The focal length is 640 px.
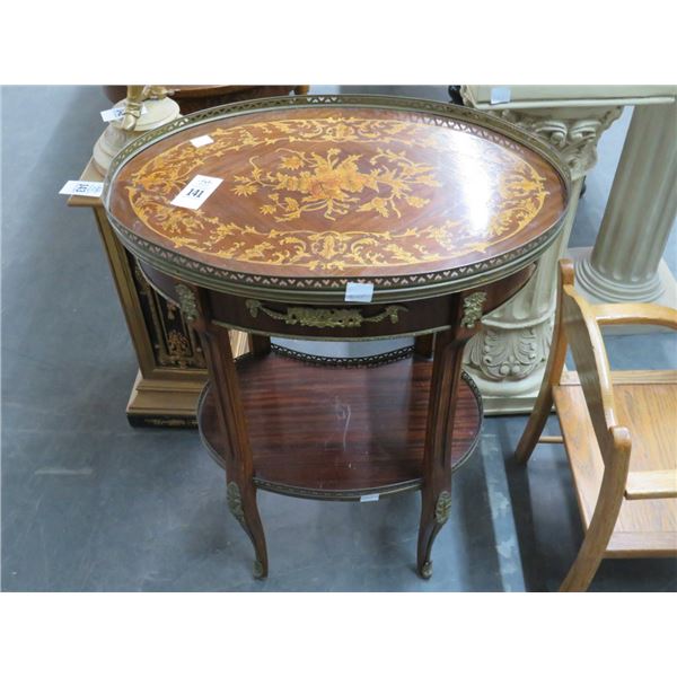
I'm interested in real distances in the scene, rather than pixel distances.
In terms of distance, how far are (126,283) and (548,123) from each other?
3.90ft

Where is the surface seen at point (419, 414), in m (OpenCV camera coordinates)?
(0.21, 0.20, 1.65)

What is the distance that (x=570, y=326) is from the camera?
1421mm

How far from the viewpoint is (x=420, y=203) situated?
122cm

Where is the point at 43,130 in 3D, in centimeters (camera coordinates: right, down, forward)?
(-168, -118, 365)

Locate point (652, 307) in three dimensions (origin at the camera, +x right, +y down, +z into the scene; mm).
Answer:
(724, -71, 1479)

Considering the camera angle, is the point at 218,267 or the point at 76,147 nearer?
the point at 218,267

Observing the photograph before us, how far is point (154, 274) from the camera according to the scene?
1193 millimetres

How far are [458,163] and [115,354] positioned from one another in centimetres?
156

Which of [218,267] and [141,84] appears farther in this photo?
[141,84]

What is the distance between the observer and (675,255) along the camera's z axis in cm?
265

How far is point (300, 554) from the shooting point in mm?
1758

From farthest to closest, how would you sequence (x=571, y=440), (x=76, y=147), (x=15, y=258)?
(x=76, y=147) → (x=15, y=258) → (x=571, y=440)

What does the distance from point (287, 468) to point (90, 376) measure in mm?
1090

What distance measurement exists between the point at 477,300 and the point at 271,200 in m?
0.44

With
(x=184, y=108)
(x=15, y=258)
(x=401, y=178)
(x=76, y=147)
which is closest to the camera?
(x=401, y=178)

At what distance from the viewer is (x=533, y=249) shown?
1.10m

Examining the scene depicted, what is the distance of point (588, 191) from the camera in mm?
2992

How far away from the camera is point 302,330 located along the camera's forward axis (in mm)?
1099

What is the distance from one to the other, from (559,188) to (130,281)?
45.8 inches

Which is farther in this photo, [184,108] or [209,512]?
[184,108]

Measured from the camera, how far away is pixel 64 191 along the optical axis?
4.89ft

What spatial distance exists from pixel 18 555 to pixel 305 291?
130 cm
